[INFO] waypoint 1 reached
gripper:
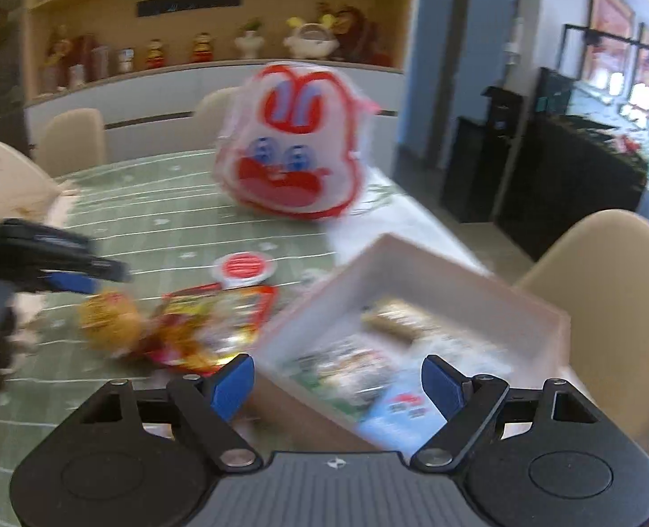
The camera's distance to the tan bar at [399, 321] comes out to two hundred ninety-one millimetres.
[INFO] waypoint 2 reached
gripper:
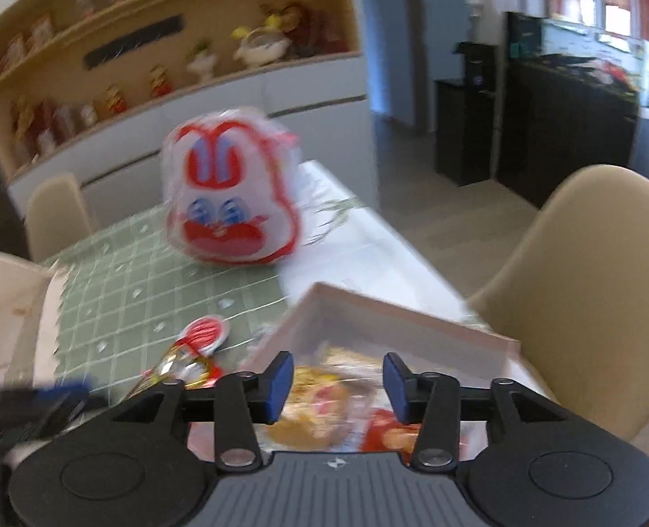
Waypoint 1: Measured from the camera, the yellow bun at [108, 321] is two hundred thirty-five millimetres away.
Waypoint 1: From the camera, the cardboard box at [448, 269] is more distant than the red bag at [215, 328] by forty-eight millimetres.
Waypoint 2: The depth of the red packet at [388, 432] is two hundred nineteen millimetres.
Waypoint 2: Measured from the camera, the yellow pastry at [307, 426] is two hundred twenty-one millimetres away.
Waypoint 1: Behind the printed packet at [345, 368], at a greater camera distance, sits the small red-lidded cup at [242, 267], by eighty-three millimetres.
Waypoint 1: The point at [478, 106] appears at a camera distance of two thousand three hundred forty-six millimetres.
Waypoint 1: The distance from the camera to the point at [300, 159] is three hundred ninety-nine millimetres.
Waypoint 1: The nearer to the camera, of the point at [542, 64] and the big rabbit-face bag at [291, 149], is the big rabbit-face bag at [291, 149].
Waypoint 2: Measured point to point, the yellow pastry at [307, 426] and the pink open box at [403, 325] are one hundred twenty-three millimetres apart.
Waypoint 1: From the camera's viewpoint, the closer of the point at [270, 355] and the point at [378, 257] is the point at [270, 355].
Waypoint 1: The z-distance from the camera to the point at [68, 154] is eight hundred fourteen millimetres.
